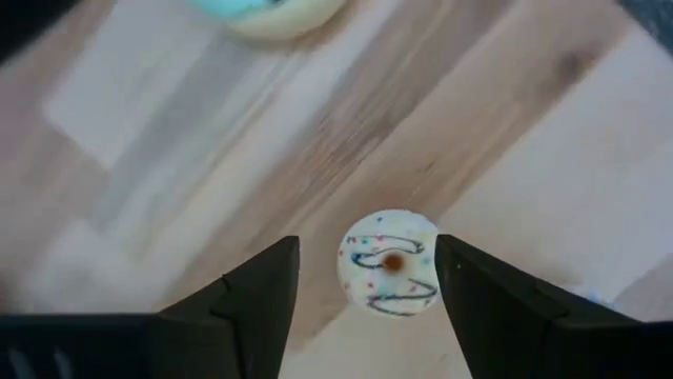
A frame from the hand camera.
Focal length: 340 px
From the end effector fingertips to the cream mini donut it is 3.9 cm.
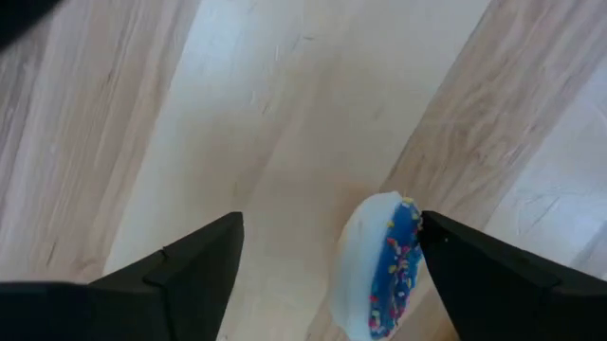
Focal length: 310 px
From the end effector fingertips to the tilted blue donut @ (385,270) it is 2.2 cm.
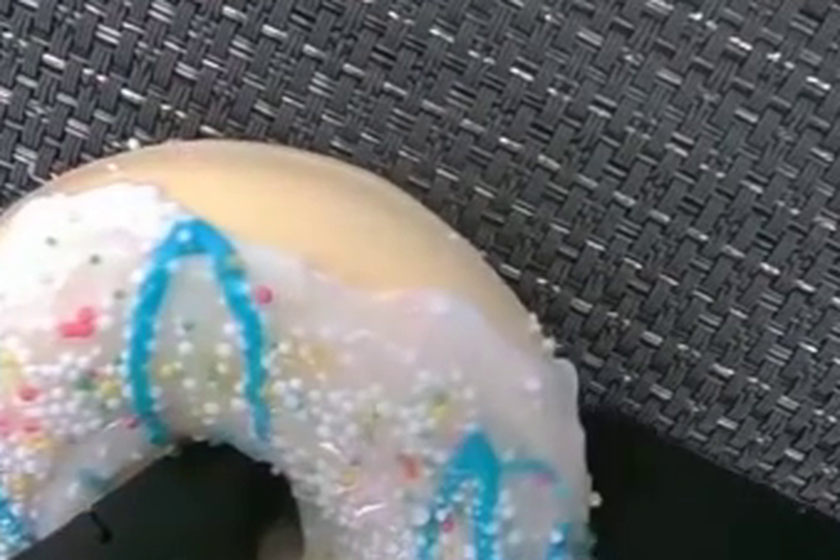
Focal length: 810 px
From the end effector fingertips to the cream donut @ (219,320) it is 3.9 cm.
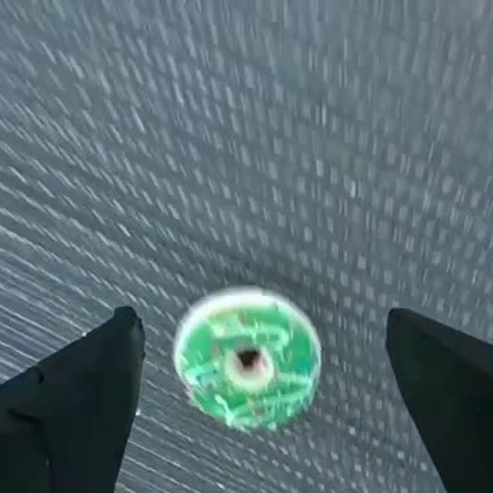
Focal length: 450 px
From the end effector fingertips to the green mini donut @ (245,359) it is 4.4 cm.
